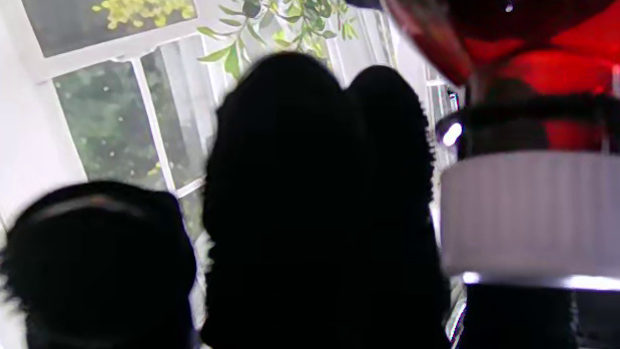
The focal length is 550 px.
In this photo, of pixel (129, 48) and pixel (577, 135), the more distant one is pixel (129, 48).
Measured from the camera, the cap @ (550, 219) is 0.071 metres away.
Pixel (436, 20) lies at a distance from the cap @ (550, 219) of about 0.035 metres.
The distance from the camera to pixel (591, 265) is 0.069 metres.
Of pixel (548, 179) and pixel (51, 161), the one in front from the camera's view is pixel (548, 179).
